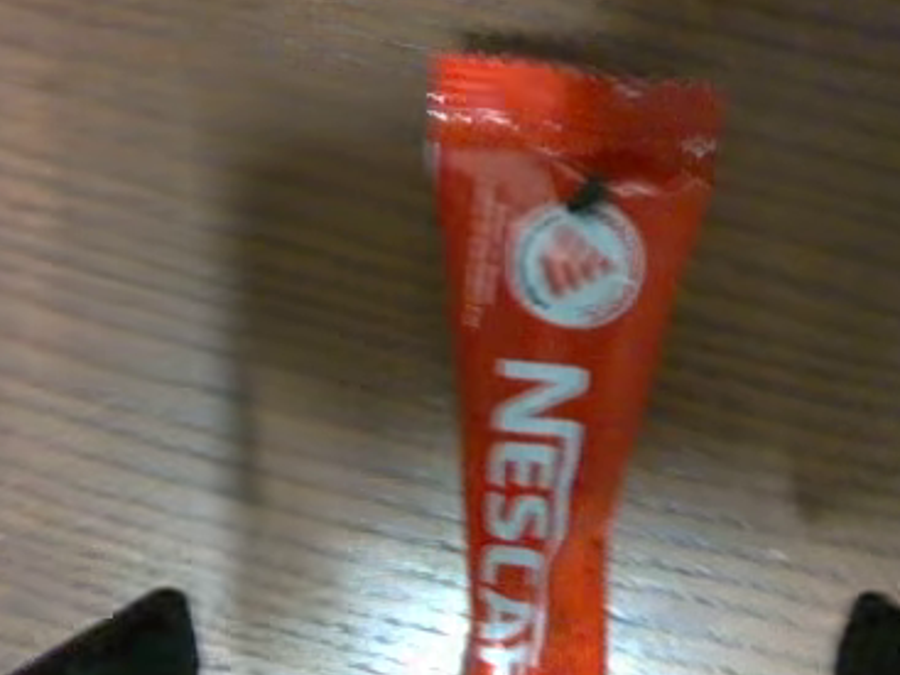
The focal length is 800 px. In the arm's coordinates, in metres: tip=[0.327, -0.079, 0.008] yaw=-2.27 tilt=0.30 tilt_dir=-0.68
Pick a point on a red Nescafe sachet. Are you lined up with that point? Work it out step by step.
Red Nescafe sachet: pixel (555, 403)
Spot straight below the gripper: (503, 624)
Error right in the picture ≈ 0.006 m
Error up in the picture ≈ 0.027 m
Picture right, in the arm's axes = (cos(yaw), sin(yaw)) = (cos(-2.27), sin(-2.27)) = (-0.644, -0.765)
Picture up, in the arm's axes = (-sin(yaw), cos(yaw)) = (0.765, -0.644)
Move = error right × picture right + error up × picture up = 0.006 × (-0.644, -0.765) + 0.027 × (0.765, -0.644) = (0.017, -0.022) m
New position = tip + move = (0.327, -0.079) + (0.017, -0.022) = (0.344, -0.101) m
Length of the move = √(0.017² + (-0.022)²) = 0.028 m
Lined up (within 0.02 m)? 0.028 ≥ 0.02, so no
